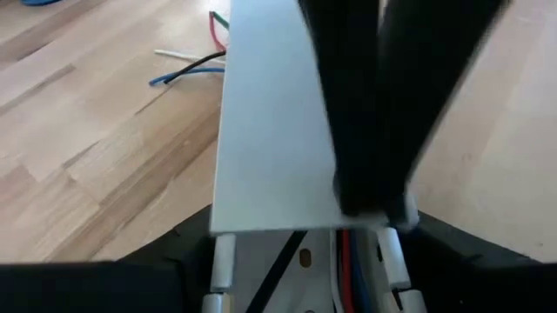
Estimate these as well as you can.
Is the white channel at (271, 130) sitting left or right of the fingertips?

left

